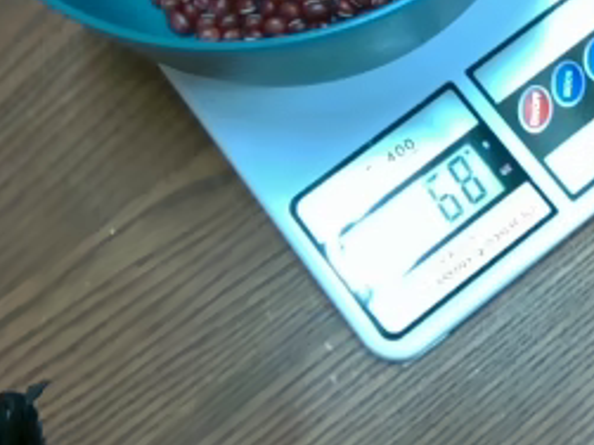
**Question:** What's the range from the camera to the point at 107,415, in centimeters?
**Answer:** 26.8

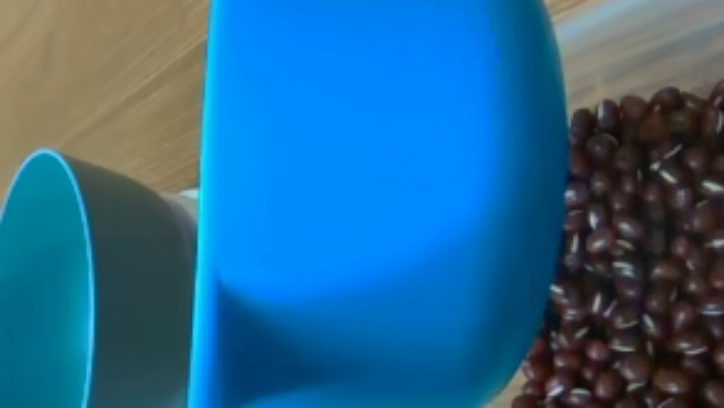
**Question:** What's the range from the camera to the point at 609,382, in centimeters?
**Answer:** 19.9

